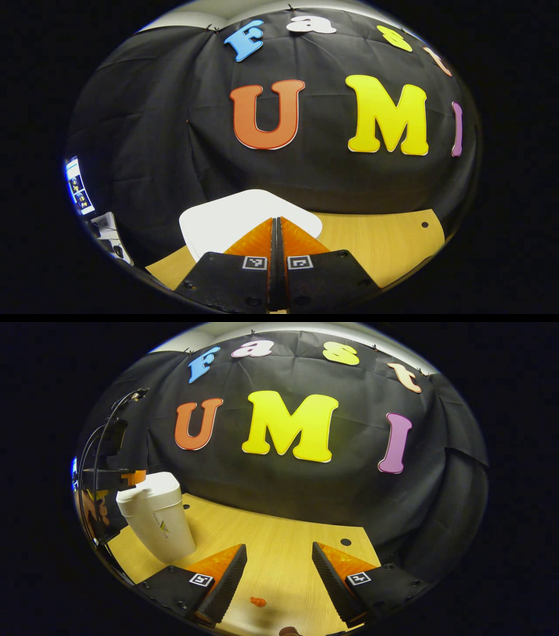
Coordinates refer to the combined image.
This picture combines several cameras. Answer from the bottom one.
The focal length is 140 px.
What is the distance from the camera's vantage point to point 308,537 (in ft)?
1.863

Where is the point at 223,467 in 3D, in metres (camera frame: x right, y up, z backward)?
(-0.269, 0.086, -0.624)

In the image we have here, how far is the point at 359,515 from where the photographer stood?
23.41 inches

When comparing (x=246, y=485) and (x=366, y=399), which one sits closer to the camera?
(x=366, y=399)

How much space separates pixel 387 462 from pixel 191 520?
0.941 meters

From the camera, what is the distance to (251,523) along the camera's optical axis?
628 millimetres

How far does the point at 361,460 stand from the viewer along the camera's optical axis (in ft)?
1.596

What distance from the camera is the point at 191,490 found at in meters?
0.744

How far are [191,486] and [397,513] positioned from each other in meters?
1.171

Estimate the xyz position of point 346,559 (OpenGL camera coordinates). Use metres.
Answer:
(0.059, -0.078, -0.097)

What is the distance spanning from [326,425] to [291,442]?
159 millimetres

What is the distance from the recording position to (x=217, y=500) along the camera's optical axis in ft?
2.375

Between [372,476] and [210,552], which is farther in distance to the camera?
[372,476]

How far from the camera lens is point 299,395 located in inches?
17.67

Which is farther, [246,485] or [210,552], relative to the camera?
[246,485]

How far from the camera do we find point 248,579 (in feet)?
1.086

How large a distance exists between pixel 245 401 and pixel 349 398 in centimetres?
43.8
